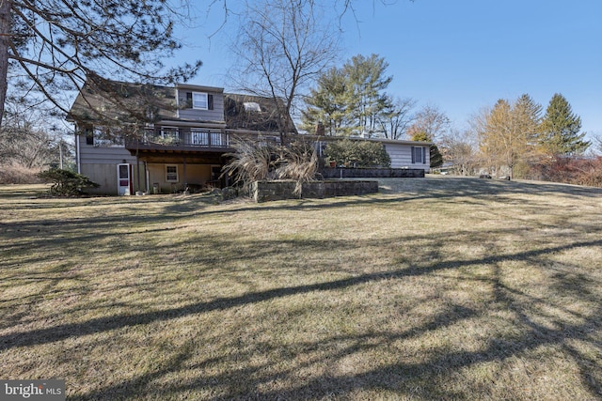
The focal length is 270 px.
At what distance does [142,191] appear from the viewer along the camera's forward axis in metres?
14.8

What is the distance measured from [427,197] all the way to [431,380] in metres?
7.01

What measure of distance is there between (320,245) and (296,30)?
971 cm

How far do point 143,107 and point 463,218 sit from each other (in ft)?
25.2

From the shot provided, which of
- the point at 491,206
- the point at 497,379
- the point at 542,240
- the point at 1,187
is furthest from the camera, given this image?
the point at 1,187

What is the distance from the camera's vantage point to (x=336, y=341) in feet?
6.21

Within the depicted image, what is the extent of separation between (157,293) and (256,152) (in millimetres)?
6503

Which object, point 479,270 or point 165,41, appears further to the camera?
point 165,41

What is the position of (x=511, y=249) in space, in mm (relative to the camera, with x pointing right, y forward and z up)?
(2695, 3479, -627)

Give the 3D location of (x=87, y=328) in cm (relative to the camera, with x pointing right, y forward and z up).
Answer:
(-164, 208, -98)

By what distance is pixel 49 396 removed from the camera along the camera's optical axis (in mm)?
1537

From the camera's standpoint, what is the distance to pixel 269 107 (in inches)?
507

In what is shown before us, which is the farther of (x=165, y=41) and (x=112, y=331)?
(x=165, y=41)

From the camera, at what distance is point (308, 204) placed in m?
7.16

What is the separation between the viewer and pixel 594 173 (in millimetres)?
16203

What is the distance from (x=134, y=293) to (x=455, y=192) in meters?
8.83

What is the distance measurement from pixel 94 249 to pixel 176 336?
2.94m

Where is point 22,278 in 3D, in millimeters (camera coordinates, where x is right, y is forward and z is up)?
(-3074, 2990, -860)

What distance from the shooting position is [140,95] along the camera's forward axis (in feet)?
21.6

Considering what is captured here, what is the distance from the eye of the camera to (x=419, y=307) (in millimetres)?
2303

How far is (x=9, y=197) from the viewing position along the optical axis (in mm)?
11219

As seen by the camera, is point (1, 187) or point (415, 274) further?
point (1, 187)

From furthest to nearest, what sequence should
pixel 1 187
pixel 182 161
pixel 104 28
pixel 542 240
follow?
pixel 1 187 > pixel 182 161 > pixel 104 28 > pixel 542 240
